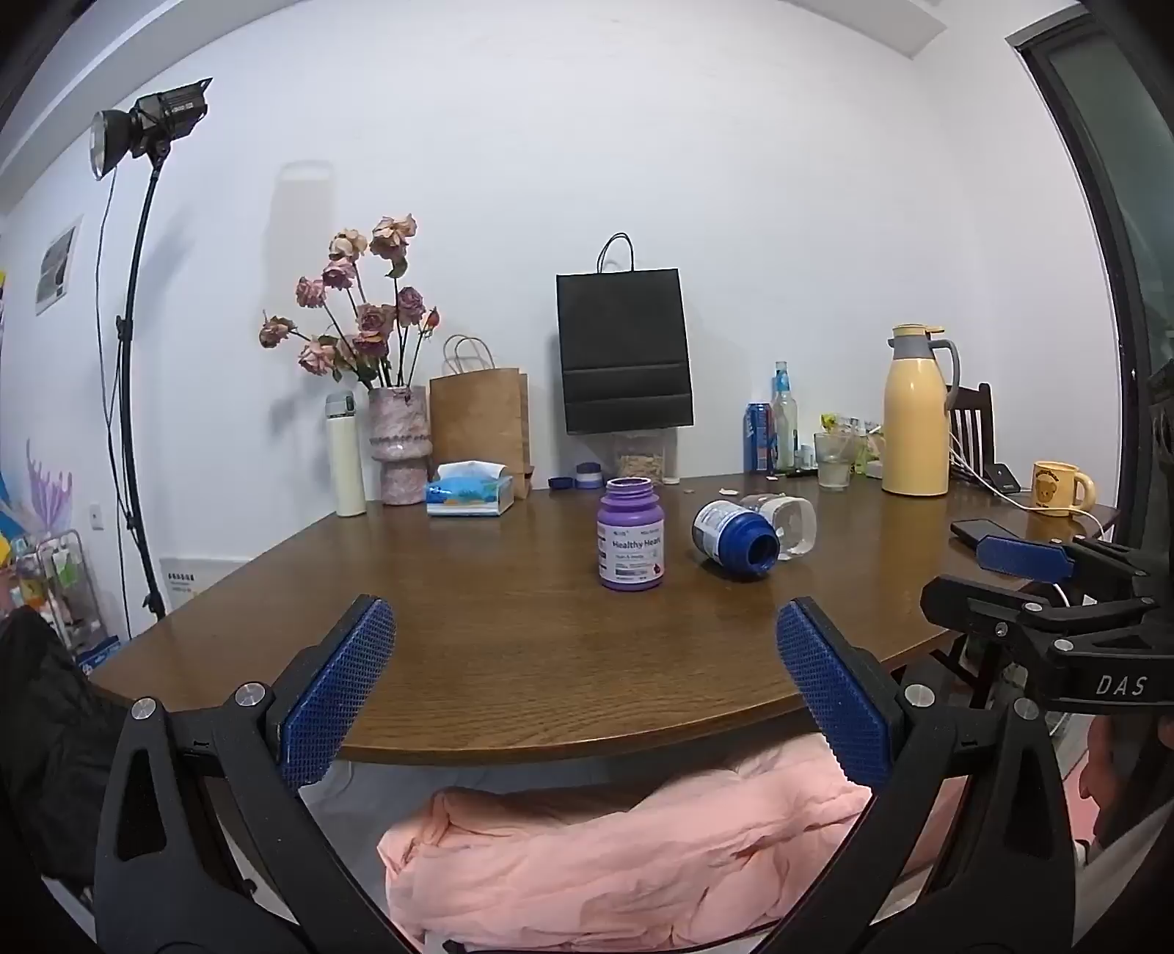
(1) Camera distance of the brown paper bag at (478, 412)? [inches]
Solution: The depth is 35.5 inches.
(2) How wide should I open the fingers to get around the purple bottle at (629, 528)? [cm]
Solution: Roughly 6.1 centimeters.
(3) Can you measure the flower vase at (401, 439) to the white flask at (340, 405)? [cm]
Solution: Close to 14.5 centimeters.
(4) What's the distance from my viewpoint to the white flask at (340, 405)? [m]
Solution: Around 0.750 meters.
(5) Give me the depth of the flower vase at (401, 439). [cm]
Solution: Estimated at 84.3 centimeters.
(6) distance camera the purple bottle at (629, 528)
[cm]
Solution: 40.1 centimeters.
